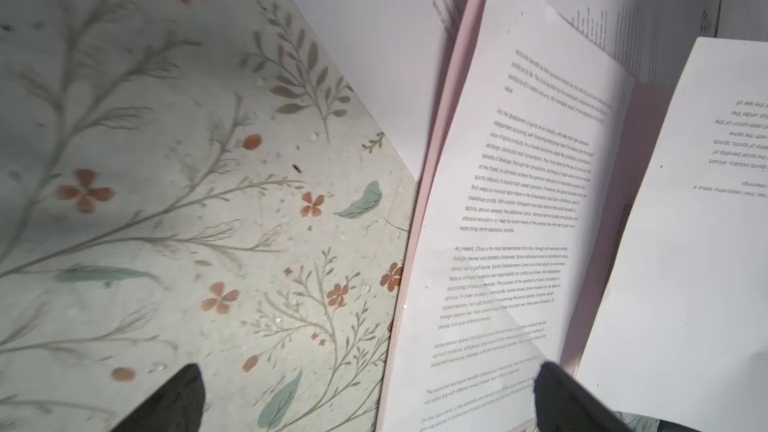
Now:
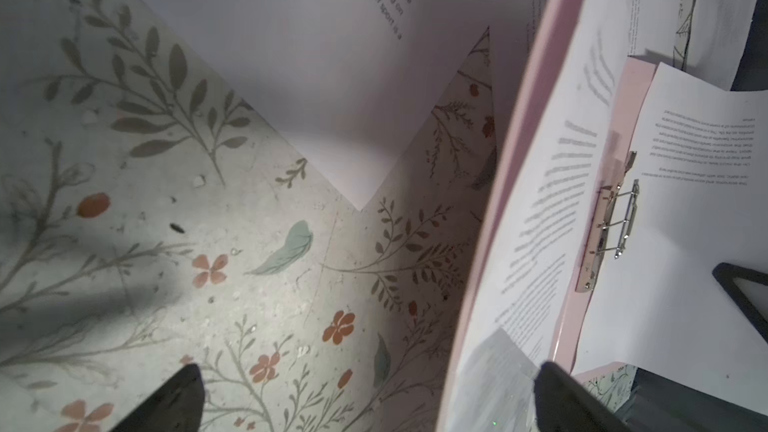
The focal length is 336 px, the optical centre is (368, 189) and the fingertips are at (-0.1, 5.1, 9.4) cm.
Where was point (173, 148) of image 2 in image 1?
[302, 110]
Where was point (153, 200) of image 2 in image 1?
[286, 145]
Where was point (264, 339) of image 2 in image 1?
[340, 270]
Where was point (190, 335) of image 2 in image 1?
[293, 253]
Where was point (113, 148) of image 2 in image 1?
[269, 105]
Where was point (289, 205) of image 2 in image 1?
[368, 166]
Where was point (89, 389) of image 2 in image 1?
[228, 276]
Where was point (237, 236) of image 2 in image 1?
[332, 183]
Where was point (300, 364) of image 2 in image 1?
[362, 300]
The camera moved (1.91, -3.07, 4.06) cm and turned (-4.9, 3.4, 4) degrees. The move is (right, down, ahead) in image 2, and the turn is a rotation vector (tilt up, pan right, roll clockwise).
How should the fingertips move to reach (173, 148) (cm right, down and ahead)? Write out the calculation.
In image 1: (302, 110)
Lens distortion: small
Corrected for the turn = (302, 110) rotated by (4.9, -3.4, -4) degrees = (273, 83)
Disparity in x = 273 - 173 = 100 px
Pixels from centre = 273 - 368 = -95 px
Depth = (focal length × move right - pixels from centre × move ahead) / disparity = (336 × 1.91 - (-95) × 4.06) / 100 = (641.76 - (-385.7)) / 100 = 1027.46 / 100 = 10.3 cm
Right of the camera = (x - centre x) × depth / focal length = (173 - 368) × 10.3 / 336 = -6.0 cm
Down from the camera = (y - centre y) × depth / focal length = (148 - 189) × 10.3 / 336 = -1.3 cm
From the fingertips = (right, down, depth) - fingertips = (-6.0, -1.3, 10.3) - (-0.1, 5.1, 9.4) = (-5.9, -6.4, 0.9) cm
Between the fingers? no
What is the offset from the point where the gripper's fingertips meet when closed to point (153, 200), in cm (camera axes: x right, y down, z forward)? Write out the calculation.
In image 1: (286, 145)
Lens distortion: small
Corrected for the turn = (286, 145) rotated by (4.9, -3.4, -4) degrees = (259, 121)
Disparity in x = 259 - 153 = 106 px
Pixels from centre = 259 - 368 = -109 px
Depth = (focal length × move right - pixels from centre × move ahead) / disparity = (336 × 1.91 - (-109) × 4.06) / 106 = (641.76 - (-442.54)) / 106 = 1084.3 / 106 = 10.2 cm
Right of the camera = (x - centre x) × depth / focal length = (153 - 368) × 10.2 / 336 = -6.5 cm
Down from the camera = (y - centre y) × depth / focal length = (200 - 189) × 10.2 / 336 = 0.3 cm
From the fingertips = (right, down, depth) - fingertips = (-6.5, 0.3, 10.2) - (-0.1, 5.1, 9.4) = (-6.4, -4.8, 0.8) cm
Between the fingers? no
